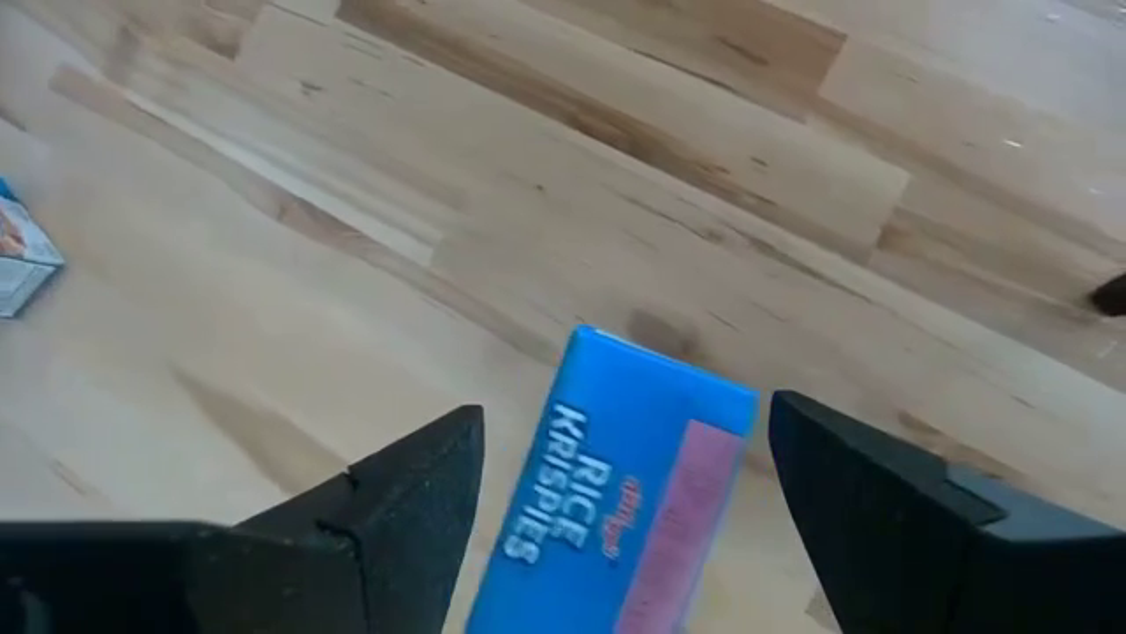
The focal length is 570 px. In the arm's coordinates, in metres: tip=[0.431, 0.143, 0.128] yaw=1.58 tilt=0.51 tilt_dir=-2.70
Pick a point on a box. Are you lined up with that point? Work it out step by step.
Box: pixel (636, 457)
Spot straight below the gripper: (636, 413)
Error right in the image: about 0.000 m
Error up in the image: about -0.008 m
Image right, in the arm's axes = (cos(yaw), sin(yaw)) = (cos(1.58), sin(1.58)) = (-0.009, 1.000)
Image up, in the arm's axes = (-sin(yaw), cos(yaw)) = (-1.000, -0.009)
Move = error right * image right + error up * image up = 0.000 * (-0.009, 1.000) + (-0.008) * (-1.000, -0.009) = (0.008, 0.000) m
New position = tip + move = (0.431, 0.143) + (0.008, 0.000) = (0.439, 0.143) m
Length of the move = sqrt(0.008^2 + 0.000^2) = 0.008 m
Lined up (within 0.02 m)? 0.008 < 0.02, so yes
